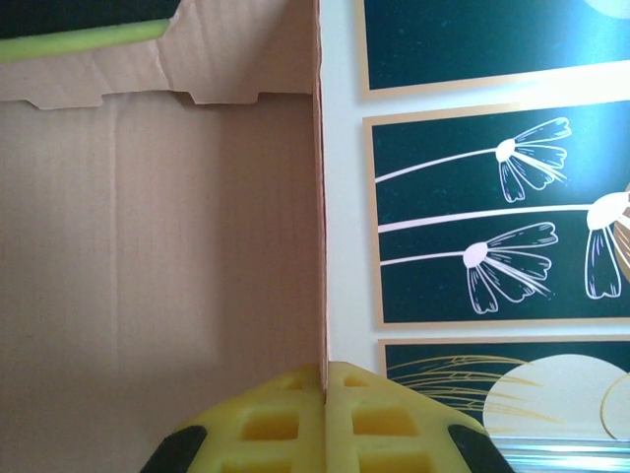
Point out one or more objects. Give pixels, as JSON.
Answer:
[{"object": "paper box", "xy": [158, 247]}]

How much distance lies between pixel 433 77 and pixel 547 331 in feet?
1.366

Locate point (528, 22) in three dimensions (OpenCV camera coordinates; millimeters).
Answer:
(238, -243, 429)

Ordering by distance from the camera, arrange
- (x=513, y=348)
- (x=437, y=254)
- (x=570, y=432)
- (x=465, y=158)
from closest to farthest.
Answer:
(x=465, y=158) → (x=437, y=254) → (x=513, y=348) → (x=570, y=432)

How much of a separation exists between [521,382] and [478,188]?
0.349 meters

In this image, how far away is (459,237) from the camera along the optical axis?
54.4 centimetres

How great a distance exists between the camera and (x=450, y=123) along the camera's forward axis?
48.2 centimetres

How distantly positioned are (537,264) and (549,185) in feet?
0.380

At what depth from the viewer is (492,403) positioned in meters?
0.661

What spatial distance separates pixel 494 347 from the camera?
613 mm

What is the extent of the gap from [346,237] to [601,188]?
0.334 m

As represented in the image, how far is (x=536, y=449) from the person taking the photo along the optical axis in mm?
673

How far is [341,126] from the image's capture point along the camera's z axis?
498mm

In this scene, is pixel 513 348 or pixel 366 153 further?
pixel 513 348

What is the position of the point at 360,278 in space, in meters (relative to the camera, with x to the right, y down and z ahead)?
(0.070, 0.057, 0.589)

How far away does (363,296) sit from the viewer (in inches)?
23.66

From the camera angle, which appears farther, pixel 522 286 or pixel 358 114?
pixel 522 286

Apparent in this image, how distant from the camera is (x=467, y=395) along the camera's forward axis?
2.166 feet
